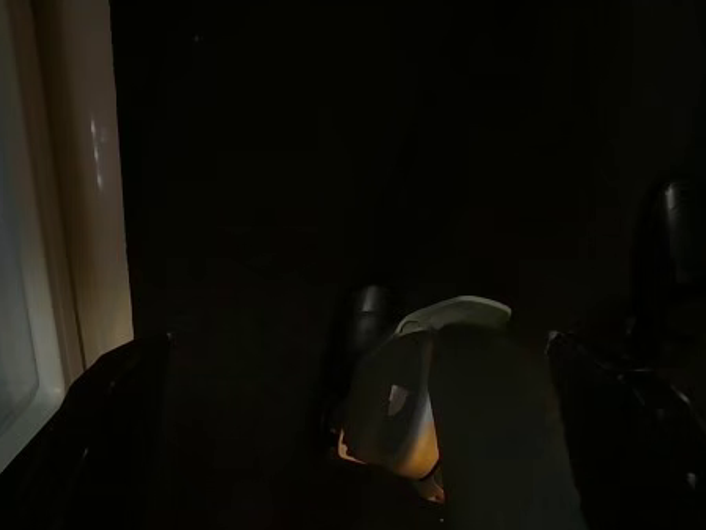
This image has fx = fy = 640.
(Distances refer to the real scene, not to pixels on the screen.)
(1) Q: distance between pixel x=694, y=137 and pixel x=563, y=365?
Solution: 0.627 m
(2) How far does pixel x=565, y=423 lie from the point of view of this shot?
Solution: 0.103 m
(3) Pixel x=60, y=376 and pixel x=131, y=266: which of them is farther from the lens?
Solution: pixel x=131, y=266
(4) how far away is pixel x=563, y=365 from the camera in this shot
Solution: 0.104 m
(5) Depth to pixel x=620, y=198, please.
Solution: 0.639 m
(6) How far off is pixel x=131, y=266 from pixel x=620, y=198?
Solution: 0.486 m
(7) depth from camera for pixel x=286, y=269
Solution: 0.645 m
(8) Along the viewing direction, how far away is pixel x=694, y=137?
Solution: 0.638 m
